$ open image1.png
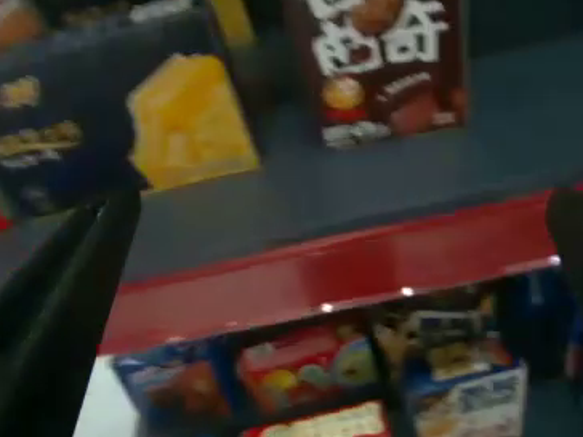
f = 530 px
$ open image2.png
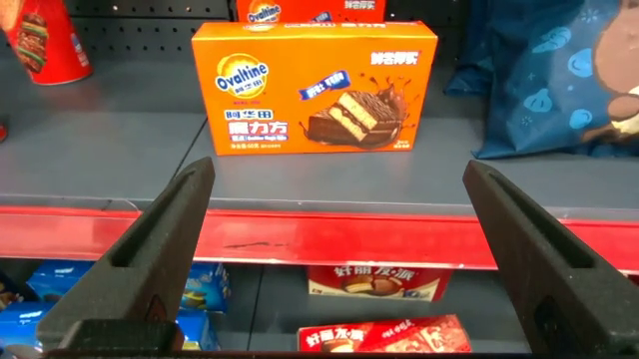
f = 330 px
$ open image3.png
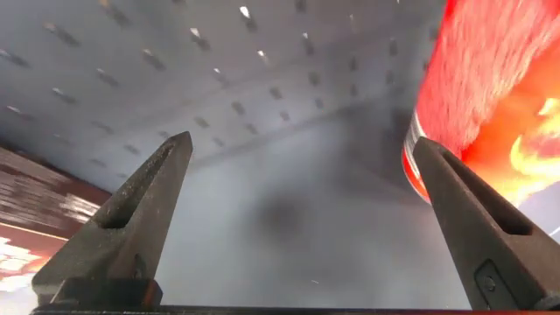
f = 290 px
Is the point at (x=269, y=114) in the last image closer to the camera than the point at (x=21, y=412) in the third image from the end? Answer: No.
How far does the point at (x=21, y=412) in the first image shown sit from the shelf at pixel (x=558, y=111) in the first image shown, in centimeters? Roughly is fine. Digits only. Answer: 32
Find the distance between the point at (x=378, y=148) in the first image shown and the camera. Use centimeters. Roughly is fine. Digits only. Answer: 33
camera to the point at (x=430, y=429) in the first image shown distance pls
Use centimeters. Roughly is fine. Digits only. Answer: 53
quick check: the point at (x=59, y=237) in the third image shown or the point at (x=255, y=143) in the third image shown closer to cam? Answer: point at (x=59, y=237) in the third image shown
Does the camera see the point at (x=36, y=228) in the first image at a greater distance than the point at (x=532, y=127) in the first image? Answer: Yes.
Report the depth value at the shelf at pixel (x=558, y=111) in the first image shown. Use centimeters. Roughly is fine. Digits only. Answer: 31
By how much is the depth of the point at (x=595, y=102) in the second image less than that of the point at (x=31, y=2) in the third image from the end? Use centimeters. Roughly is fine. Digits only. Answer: 18
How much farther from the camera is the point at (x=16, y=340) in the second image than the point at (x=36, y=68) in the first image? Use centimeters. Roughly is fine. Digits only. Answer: 18
